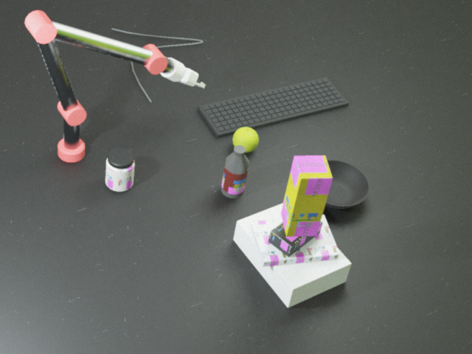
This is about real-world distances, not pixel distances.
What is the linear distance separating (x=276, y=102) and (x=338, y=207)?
1.474ft

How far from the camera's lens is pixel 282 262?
2210 mm

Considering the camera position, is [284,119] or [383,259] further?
[284,119]

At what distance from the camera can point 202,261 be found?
228.3 cm

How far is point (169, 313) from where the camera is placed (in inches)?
85.02

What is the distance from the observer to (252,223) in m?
2.275

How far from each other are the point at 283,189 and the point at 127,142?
44.3 cm

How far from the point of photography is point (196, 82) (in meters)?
2.541

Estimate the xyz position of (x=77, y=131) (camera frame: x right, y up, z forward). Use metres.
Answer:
(-0.408, 0.116, 2.415)

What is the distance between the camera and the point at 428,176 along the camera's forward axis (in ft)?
8.564

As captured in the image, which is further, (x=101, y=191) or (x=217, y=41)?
(x=217, y=41)

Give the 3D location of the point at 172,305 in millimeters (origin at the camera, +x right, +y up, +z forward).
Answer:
(-146, -297, 2176)

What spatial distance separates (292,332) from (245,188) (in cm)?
46.7

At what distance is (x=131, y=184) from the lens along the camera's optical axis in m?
2.416

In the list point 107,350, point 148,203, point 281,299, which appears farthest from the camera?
point 148,203

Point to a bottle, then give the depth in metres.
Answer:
[235, 173], 2.388 metres

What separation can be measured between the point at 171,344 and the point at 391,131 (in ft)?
3.296

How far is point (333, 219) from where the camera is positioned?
244.4cm
